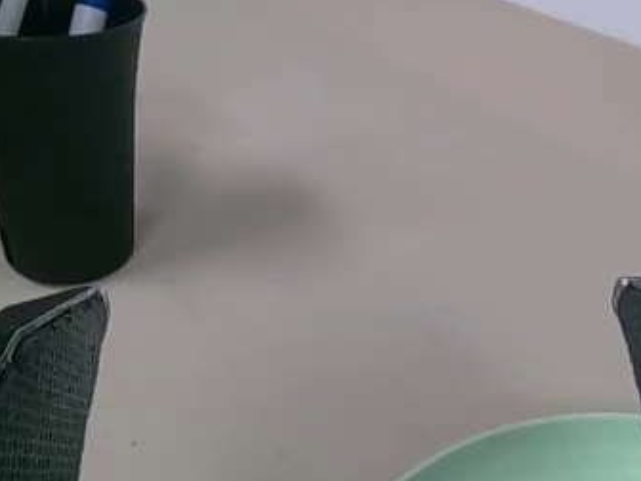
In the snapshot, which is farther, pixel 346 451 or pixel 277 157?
pixel 277 157

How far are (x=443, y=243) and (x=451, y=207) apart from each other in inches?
1.35

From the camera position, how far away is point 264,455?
23.7 centimetres

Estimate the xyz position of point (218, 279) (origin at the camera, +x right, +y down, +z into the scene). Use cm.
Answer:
(-4.3, 1.7, 31.6)

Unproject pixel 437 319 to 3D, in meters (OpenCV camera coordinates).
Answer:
(0.046, 0.032, 0.296)

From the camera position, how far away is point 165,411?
9.93 inches

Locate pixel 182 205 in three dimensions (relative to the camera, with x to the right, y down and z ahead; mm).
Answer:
(-68, -17, 368)

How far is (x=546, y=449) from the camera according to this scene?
22.3 cm

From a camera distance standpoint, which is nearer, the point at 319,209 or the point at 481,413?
the point at 481,413

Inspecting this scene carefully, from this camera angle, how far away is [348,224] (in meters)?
0.355

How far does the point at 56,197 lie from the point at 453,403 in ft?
0.556

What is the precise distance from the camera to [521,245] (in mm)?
341

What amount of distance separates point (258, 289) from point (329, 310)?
3.2 centimetres

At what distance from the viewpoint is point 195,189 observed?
1.250ft

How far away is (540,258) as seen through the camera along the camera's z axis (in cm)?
33.1

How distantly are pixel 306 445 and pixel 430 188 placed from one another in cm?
18.1

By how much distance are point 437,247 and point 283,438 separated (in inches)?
5.18

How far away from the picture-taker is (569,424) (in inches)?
8.61

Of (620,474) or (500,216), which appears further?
(500,216)

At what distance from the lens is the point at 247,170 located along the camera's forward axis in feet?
1.310

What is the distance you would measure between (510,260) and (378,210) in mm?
69
